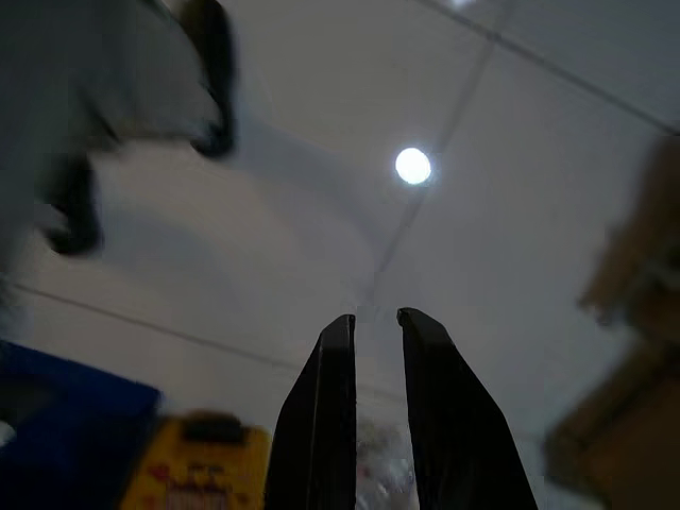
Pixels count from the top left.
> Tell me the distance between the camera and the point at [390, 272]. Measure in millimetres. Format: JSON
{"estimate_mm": 618}
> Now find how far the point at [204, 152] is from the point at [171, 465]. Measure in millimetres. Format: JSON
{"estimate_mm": 436}
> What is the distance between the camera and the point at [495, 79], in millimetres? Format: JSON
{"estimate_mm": 526}
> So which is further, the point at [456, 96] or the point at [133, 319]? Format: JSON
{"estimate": "point at [133, 319]"}
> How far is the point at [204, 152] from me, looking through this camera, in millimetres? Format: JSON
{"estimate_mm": 532}
